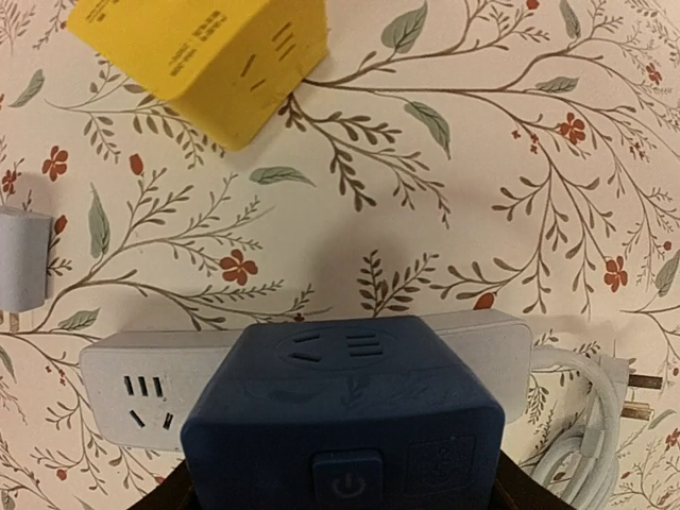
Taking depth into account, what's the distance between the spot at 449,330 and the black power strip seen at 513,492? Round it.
This image doesn't seem to have a black power strip in it.
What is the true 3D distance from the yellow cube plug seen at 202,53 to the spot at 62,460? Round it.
Roughly 22 cm
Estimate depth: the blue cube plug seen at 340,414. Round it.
Roughly 6 cm
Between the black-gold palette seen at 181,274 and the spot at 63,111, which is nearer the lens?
I don't see any black-gold palette in this image.
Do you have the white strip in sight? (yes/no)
Yes
